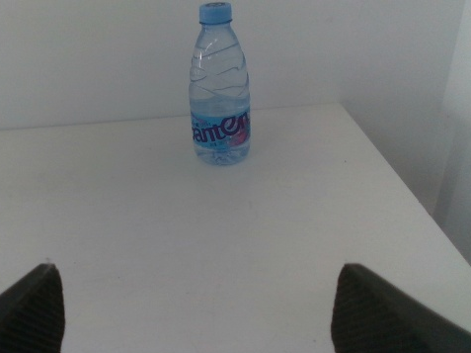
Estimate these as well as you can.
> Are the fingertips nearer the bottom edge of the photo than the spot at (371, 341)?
No.
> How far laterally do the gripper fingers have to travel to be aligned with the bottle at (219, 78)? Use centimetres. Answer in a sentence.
Compared with the fingertips, the bottle at (219, 78) sits off to the side by 3.7 cm right.
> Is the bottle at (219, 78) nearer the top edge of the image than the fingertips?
Yes.
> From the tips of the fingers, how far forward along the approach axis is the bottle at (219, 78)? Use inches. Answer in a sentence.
The approach-axis offset between the TCP and the bottle at (219, 78) is 13.9 in.
